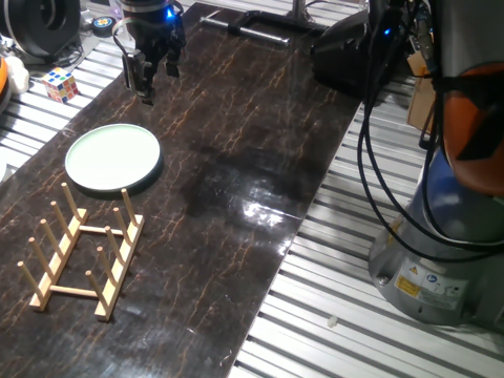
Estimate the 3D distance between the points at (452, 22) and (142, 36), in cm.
42.6
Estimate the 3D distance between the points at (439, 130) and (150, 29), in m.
0.422
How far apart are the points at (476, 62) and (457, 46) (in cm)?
2.5
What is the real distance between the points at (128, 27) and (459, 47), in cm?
46.0
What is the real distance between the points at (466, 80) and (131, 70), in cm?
46.0
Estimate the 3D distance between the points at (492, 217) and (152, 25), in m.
0.511
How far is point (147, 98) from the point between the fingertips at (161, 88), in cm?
5.3
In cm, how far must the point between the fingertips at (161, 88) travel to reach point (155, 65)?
7.5
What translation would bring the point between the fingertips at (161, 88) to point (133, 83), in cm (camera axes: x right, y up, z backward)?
-3.2, -0.8, 8.0
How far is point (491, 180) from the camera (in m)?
0.491
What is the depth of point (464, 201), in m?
0.533
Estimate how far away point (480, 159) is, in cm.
48.8
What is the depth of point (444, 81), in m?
0.504
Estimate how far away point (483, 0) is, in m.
0.438
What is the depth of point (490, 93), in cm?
46.3
